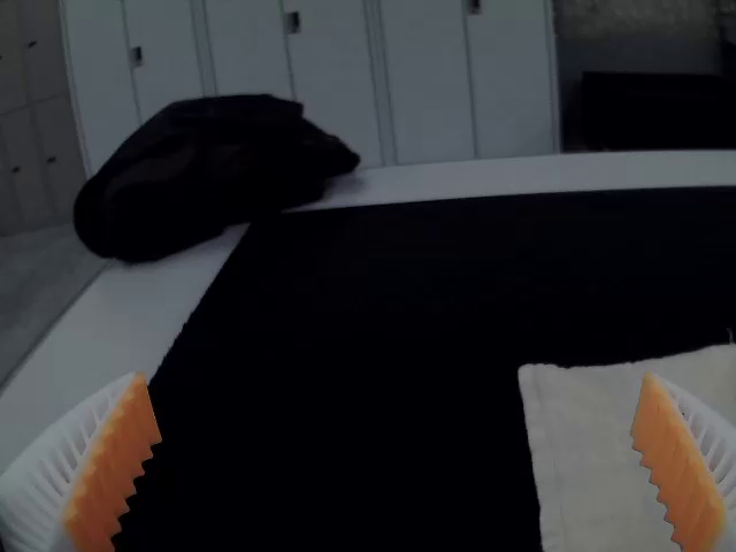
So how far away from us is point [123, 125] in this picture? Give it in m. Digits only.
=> 3.27
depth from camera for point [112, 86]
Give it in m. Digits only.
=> 3.16
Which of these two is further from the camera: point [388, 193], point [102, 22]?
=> point [102, 22]
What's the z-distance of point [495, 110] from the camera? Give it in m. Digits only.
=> 3.26
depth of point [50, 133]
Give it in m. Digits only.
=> 3.28
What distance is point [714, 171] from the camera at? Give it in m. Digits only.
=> 0.95
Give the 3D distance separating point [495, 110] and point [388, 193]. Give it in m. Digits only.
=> 2.49
